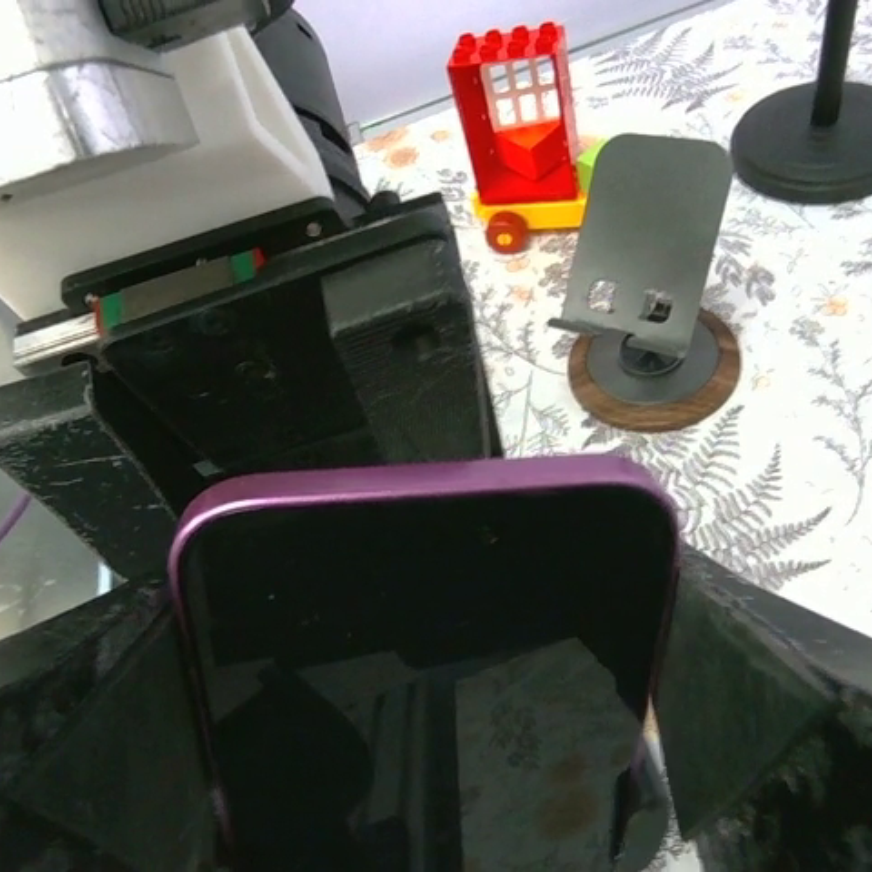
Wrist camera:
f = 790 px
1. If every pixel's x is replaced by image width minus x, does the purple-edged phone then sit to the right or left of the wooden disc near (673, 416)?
Right.
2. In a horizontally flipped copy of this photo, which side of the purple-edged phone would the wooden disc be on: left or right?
Left.
